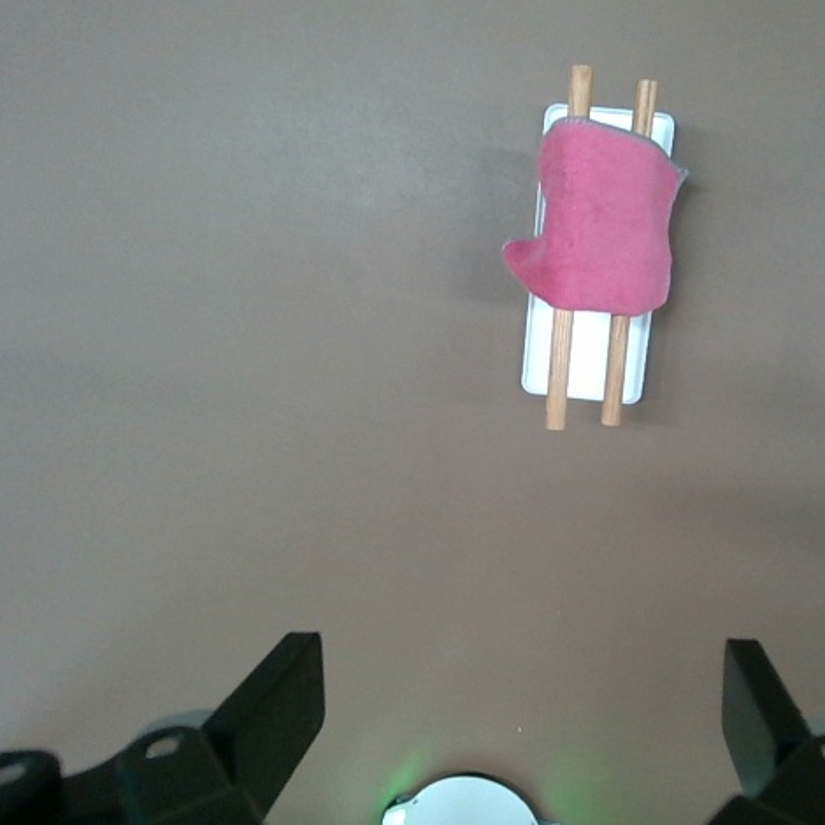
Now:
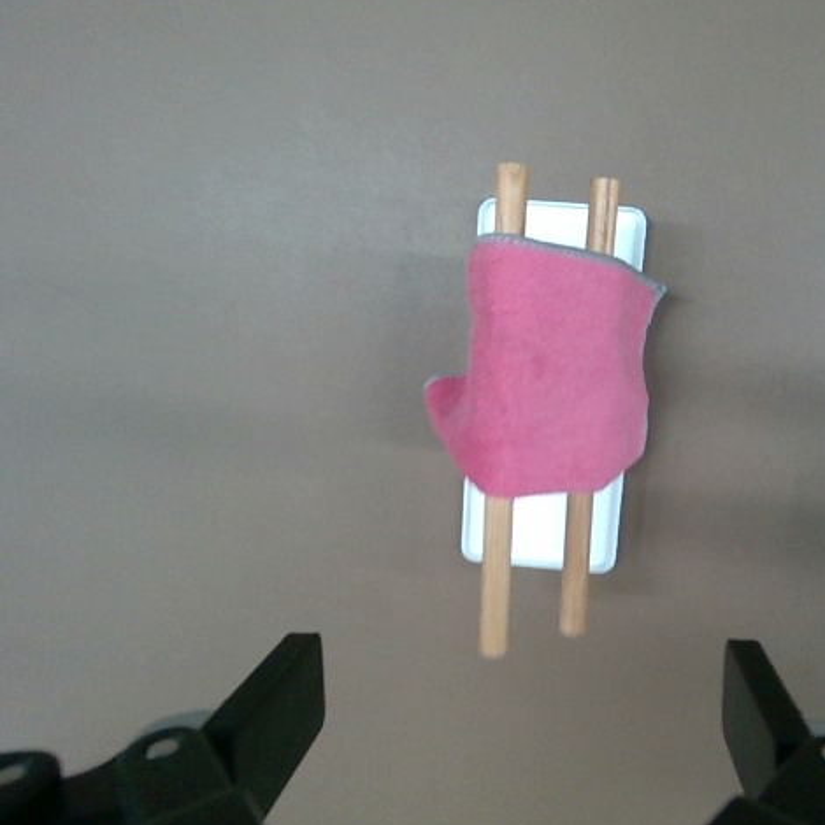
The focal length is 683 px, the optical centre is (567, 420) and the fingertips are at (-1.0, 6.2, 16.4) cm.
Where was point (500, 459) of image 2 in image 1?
[567, 279]
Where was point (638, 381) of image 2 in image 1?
[664, 242]
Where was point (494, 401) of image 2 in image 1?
[564, 237]
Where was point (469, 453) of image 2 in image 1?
[543, 277]
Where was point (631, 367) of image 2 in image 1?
[659, 230]
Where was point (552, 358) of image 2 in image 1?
[605, 209]
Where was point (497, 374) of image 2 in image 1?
[567, 217]
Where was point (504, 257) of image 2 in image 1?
[575, 132]
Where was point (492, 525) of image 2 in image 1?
[558, 330]
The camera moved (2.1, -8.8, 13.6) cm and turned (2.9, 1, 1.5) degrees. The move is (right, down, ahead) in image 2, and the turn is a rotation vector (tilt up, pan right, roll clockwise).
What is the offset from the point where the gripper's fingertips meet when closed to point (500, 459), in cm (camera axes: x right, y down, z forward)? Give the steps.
Match in image 1: (567, 279)
Lens distortion: small
Without the rotation = (567, 279) rotated by (-2.9, -1, -1.5) degrees = (552, 315)
Shift in y = 315 - 459 = -144 px
Pixels from centre = 315 - 420 = -105 px
Depth = (focal length * move down - pixels from centre * move ahead) / shift = (683 * (-8.8) - (-105) * 13.6) / (-144) = (-6010.4 - (-1428)) / (-144) = -4582.4 / (-144) = 31.8 cm
Right of the camera = (x - centre x) * depth / focal length = (500 - 567) * 31.8 / 683 = -3.1 cm
Down from the camera = (y - centre y) * depth / focal length = (459 - 420) * 31.8 / 683 = 1.8 cm
From the fingertips = (right, down, depth) - fingertips = (-3.1, 1.8, 31.8) - (-1.0, 6.2, 16.4) = (-2.1, -4.4, 15.4) cm
Between the fingers? no
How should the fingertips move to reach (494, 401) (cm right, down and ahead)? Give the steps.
Match in image 1: (564, 237)
Lens distortion: small
Without the rotation = (564, 237) rotated by (-2.9, -1, -1.5) degrees = (548, 274)
Shift in y = 274 - 401 = -127 px
Pixels from centre = 274 - 420 = -146 px
Depth = (focal length * move down - pixels from centre * move ahead) / shift = (683 * (-8.8) - (-146) * 13.6) / (-127) = (-6010.4 - (-1985.6)) / (-127) = -4024.8 / (-127) = 31.7 cm
Right of the camera = (x - centre x) * depth / focal length = (494 - 567) * 31.7 / 683 = -3.4 cm
Down from the camera = (y - centre y) * depth / focal length = (401 - 420) * 31.7 / 683 = -0.9 cm
From the fingertips = (right, down, depth) - fingertips = (-3.4, -0.9, 31.7) - (-1.0, 6.2, 16.4) = (-2.4, -7.1, 15.3) cm
Between the fingers? no
